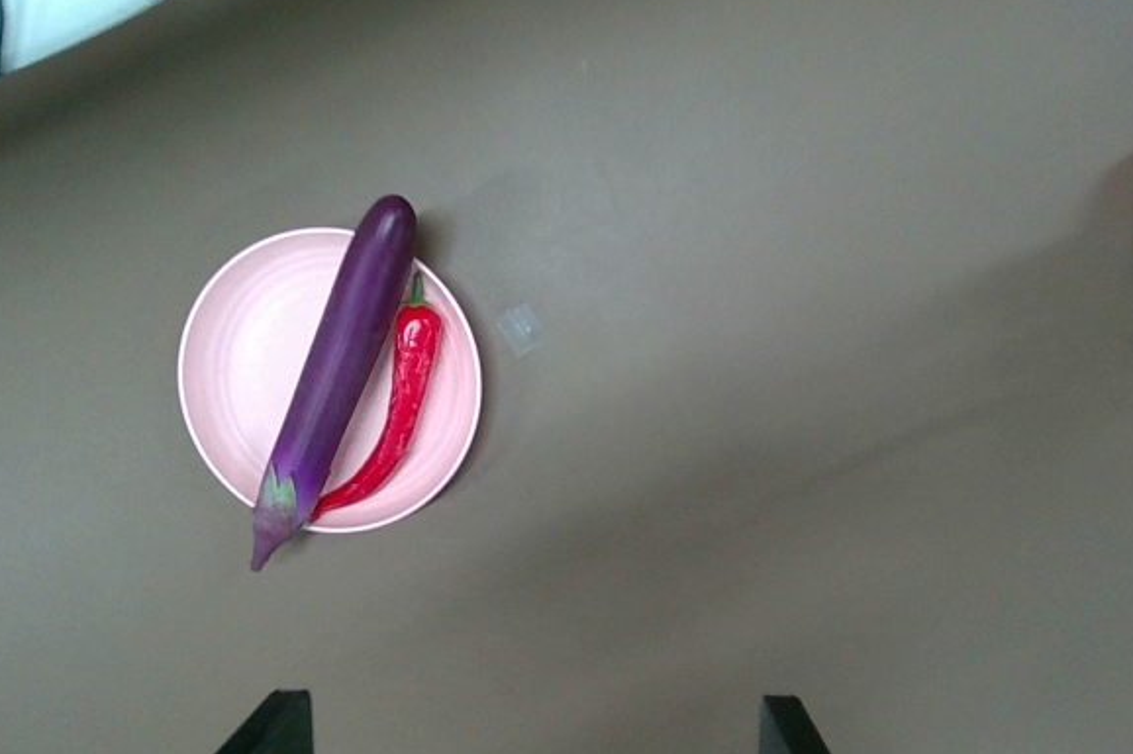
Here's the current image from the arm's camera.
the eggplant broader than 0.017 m yes
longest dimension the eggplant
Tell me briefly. In the real world, the longest dimension of the eggplant is about 0.237 m.
